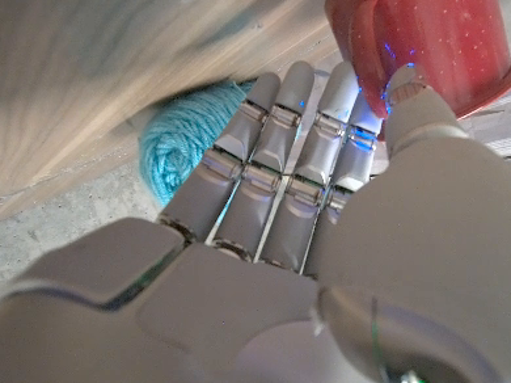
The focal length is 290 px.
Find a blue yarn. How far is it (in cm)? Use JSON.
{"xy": [181, 131], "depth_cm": 20.9}
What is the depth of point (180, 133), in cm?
20.8
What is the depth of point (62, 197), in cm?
46.8
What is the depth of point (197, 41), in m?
0.14
